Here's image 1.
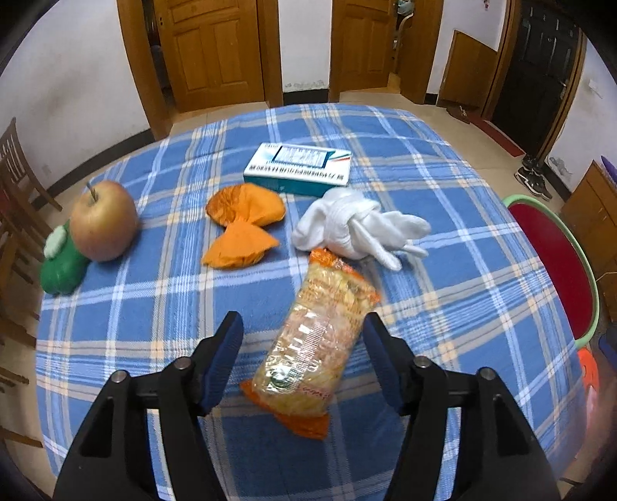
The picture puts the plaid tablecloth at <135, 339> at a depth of 0.128 m.
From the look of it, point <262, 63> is 1.295 m from the camera.
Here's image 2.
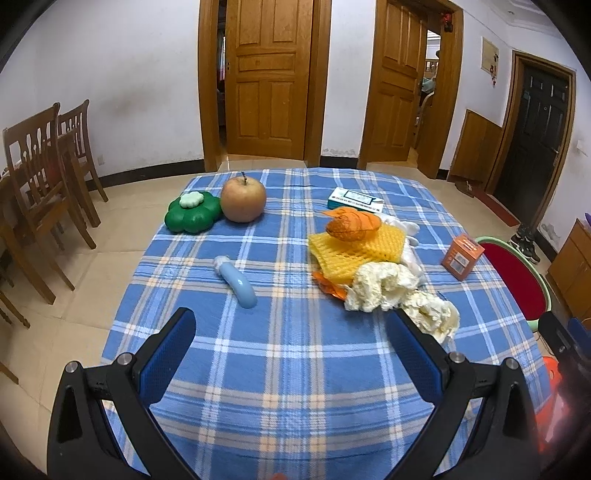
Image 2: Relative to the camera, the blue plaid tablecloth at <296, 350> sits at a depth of 0.187 m.
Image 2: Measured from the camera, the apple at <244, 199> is 0.297 m away.
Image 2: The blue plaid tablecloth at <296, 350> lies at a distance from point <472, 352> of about 0.200 m.
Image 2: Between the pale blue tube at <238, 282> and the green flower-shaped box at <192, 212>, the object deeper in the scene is the green flower-shaped box.
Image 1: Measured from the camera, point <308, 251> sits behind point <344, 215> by 0.034 m.
